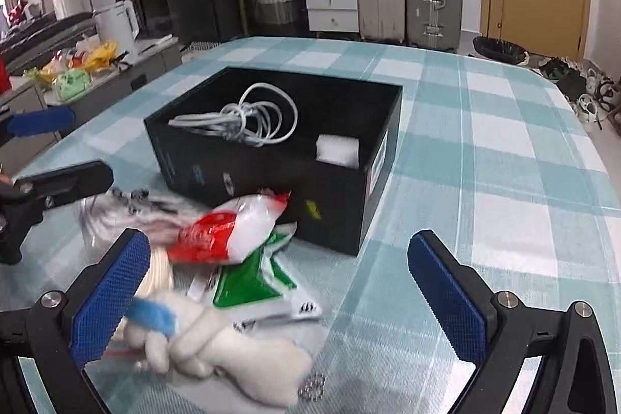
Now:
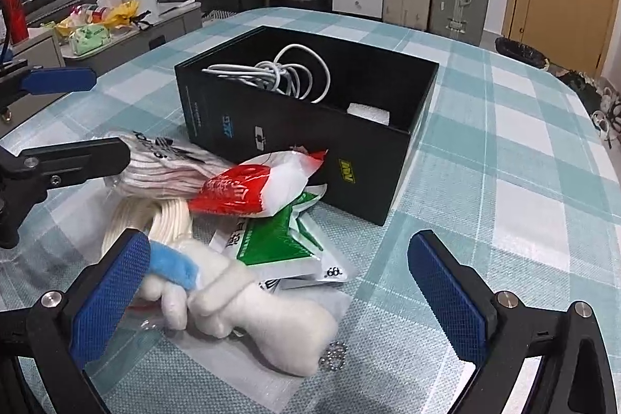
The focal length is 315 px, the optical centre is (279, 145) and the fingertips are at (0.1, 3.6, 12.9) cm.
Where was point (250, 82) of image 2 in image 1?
[213, 131]
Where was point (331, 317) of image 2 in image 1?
[304, 352]
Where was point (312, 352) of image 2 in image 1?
[288, 385]
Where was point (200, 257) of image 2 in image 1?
[177, 306]
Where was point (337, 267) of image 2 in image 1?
[311, 302]
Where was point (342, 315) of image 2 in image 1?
[319, 348]
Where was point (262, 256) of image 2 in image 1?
[237, 298]
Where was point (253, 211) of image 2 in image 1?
[223, 259]
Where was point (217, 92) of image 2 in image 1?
[184, 144]
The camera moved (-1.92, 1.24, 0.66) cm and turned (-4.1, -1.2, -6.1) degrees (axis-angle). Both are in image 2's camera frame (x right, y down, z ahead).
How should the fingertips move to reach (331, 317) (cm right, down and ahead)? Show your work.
Match in image 1: (304, 352)
Lens distortion: too large to triangulate
Depth by eye ≈ 12.7 cm
Right of the camera ≈ 2.3 cm
Down from the camera ≈ 7.8 cm
Offset = (right, down, depth) − fingertips = (2.3, 7.8, 12.7) − (0.1, 3.6, 12.9) = (2.2, 4.2, -0.2) cm
If I closed now, would that point be between the fingertips? no
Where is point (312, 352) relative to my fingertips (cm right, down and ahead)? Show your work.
Match in image 1: (288, 385)
Lens distortion: too large to triangulate
Depth by eye ≈ 11.6 cm
Right of the camera ≈ 1.5 cm
Down from the camera ≈ 9.1 cm
Offset = (right, down, depth) − fingertips = (1.5, 9.1, 11.6) − (0.1, 3.6, 12.9) = (1.4, 5.5, -1.3) cm
If I closed now, would that point be between the fingertips? no
